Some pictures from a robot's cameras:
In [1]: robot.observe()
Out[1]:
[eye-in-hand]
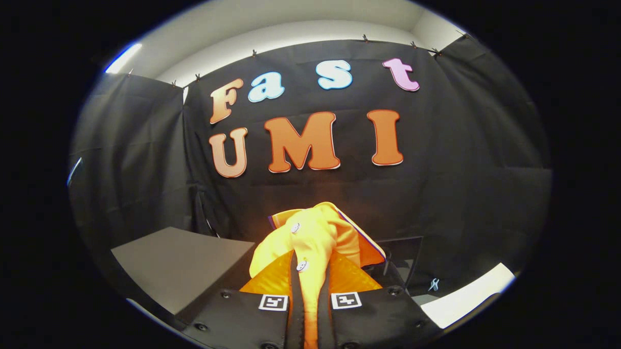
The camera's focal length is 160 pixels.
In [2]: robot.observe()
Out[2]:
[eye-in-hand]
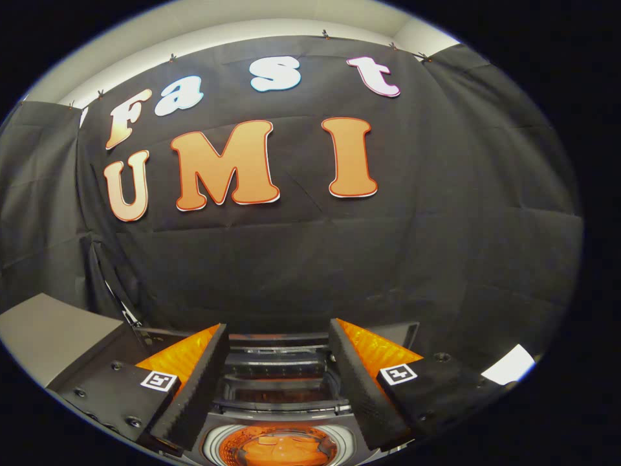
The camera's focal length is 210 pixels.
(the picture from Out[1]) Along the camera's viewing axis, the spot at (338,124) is 80.0 centimeters out.
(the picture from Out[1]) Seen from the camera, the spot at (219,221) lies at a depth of 101.5 centimeters.
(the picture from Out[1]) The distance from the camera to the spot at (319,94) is 80.4 centimeters.
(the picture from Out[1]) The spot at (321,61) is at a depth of 78.7 centimeters.
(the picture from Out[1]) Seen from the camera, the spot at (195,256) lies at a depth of 26.8 centimeters.
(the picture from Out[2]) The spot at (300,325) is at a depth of 75.9 centimeters.
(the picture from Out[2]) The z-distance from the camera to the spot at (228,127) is 60.6 centimeters.
